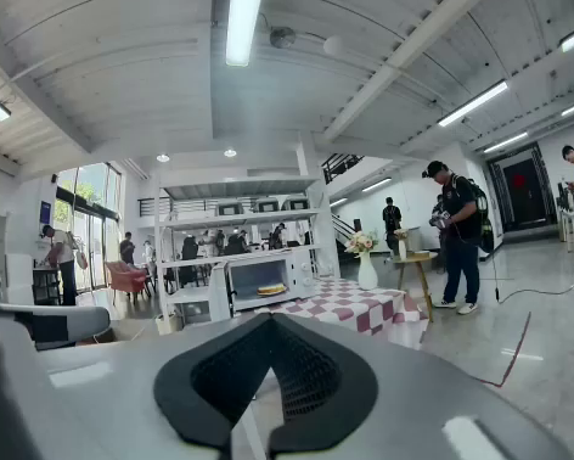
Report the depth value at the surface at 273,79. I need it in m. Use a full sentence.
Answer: Measured from the camera, the surface at 273,79 is 1.743 m away.
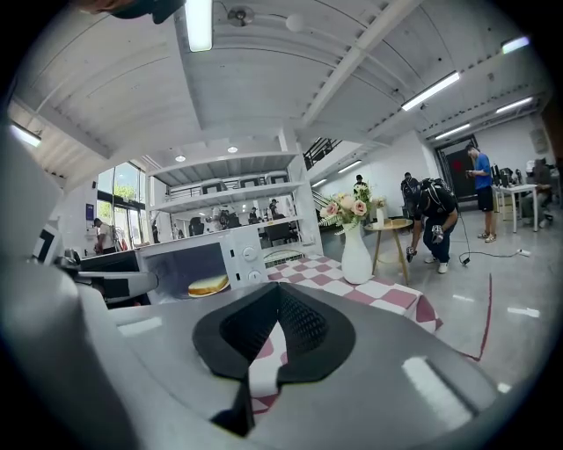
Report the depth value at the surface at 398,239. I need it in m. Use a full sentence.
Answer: Measured from the camera, the surface at 398,239 is 1.284 m away.
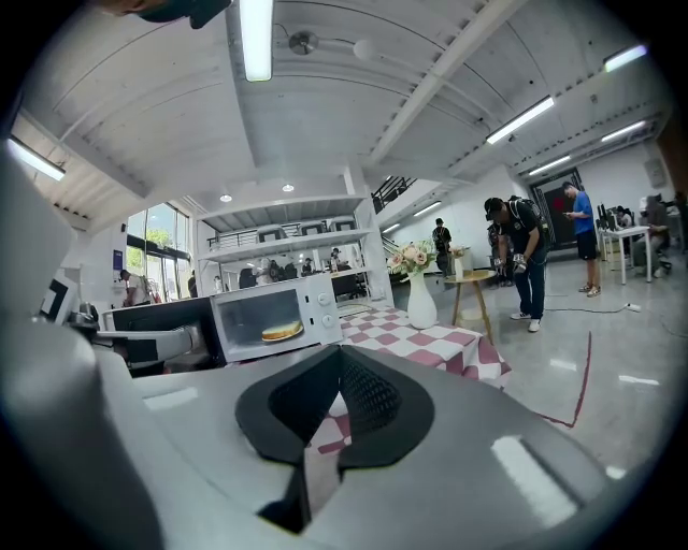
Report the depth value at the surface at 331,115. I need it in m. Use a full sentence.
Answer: Measured from the camera, the surface at 331,115 is 1.570 m away.
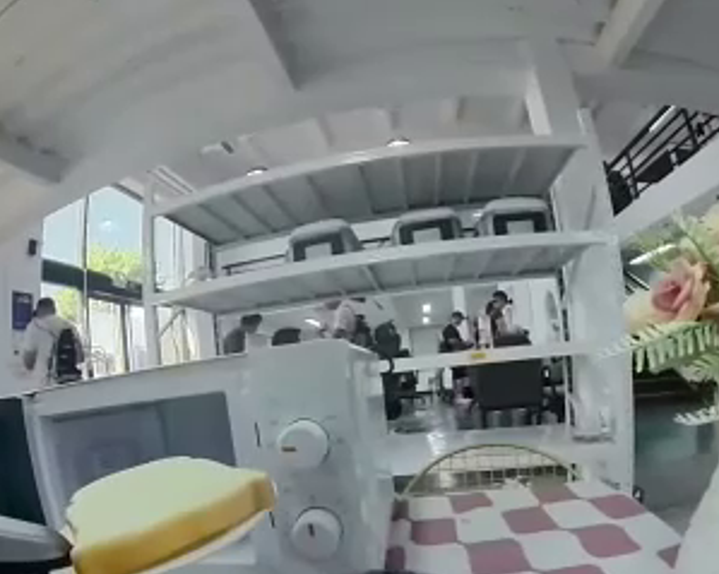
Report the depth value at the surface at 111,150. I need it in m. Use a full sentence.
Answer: Measured from the camera, the surface at 111,150 is 2.523 m away.
